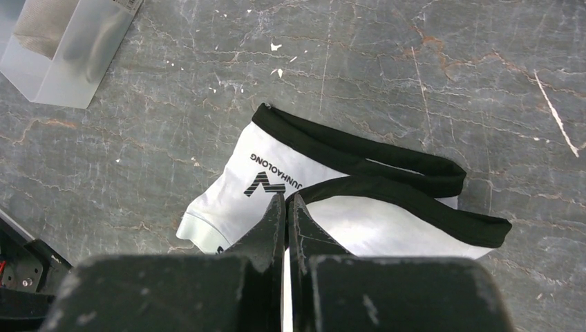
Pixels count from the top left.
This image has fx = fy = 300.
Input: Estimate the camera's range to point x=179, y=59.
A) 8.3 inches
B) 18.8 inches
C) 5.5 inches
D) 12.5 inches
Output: D
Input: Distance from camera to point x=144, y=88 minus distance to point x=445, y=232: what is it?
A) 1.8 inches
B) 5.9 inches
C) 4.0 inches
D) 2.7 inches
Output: C
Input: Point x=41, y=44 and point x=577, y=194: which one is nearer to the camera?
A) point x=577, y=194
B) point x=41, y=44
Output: A
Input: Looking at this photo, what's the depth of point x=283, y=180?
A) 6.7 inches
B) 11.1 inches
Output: B
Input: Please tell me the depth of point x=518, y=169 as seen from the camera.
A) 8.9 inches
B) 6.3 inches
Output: A
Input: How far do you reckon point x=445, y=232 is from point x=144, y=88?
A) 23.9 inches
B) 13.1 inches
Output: B
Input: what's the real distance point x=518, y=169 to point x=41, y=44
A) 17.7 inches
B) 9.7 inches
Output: A
